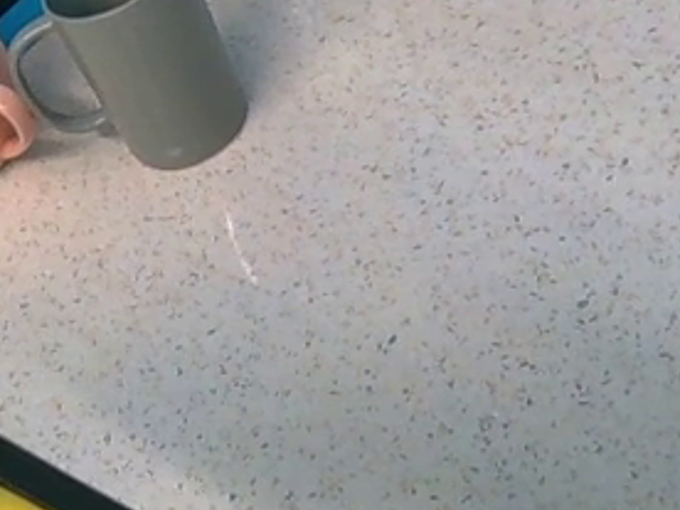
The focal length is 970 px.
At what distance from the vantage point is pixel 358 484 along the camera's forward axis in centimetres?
41.6

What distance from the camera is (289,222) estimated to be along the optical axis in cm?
52.6

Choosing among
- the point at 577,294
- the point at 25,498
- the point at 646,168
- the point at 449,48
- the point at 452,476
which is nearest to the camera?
the point at 25,498

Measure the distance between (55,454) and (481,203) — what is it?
248mm

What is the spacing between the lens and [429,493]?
40.5cm

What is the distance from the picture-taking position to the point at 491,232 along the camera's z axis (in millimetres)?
486

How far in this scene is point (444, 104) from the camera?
1.811 feet

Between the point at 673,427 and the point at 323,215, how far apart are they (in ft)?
0.686

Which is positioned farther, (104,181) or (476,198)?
(104,181)

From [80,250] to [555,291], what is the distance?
269 millimetres

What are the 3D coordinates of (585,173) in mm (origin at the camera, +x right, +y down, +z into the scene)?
(116, -37, 495)

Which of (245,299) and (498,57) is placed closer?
(245,299)

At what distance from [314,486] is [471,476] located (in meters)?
0.068

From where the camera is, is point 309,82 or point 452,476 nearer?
point 452,476

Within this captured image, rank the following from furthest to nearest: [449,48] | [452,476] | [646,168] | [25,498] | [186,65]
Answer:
[449,48] → [186,65] → [646,168] → [452,476] → [25,498]

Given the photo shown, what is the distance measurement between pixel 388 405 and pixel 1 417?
0.689ft

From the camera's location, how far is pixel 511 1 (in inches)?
23.22

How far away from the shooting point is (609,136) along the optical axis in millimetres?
505

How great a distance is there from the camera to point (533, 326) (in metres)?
0.446

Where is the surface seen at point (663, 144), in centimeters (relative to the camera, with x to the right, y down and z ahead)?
(15.2, -5.1, 49.3)

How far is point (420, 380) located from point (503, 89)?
7.25 inches

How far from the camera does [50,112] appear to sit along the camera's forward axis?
0.575 m

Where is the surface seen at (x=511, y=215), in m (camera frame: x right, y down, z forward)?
(0.081, -0.018, 0.490)
